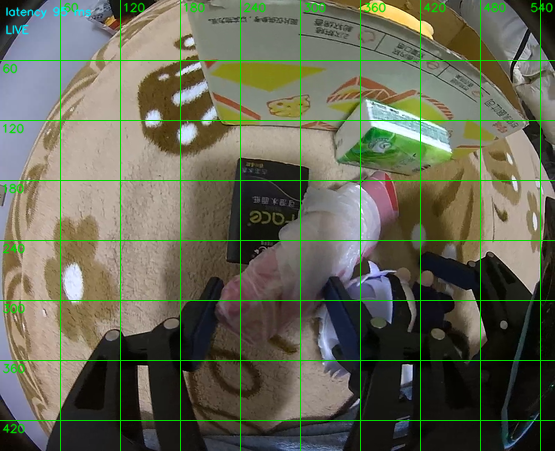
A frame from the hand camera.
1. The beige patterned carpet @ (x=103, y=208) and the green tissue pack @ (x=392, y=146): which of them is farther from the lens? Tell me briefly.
The more distant is the beige patterned carpet.
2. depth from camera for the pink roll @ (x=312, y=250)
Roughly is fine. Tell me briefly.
10 centimeters, roughly.
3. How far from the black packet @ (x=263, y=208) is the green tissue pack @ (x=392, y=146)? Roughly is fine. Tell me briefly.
It's about 9 centimeters.
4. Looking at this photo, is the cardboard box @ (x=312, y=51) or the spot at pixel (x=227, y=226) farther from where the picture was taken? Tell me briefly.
It's the spot at pixel (x=227, y=226).
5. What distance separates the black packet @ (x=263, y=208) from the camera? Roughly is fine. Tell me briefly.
12 centimeters from the camera.
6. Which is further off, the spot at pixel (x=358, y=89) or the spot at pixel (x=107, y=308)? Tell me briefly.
The spot at pixel (x=107, y=308) is more distant.
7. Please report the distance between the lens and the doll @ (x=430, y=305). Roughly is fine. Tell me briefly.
Roughly 11 centimeters from the viewpoint.
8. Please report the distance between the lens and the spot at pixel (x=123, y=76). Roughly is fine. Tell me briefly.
Looks like 15 centimeters.
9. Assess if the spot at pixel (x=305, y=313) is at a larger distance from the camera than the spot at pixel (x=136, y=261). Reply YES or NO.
NO
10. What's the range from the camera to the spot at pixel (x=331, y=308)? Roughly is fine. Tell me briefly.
10 centimeters from the camera.
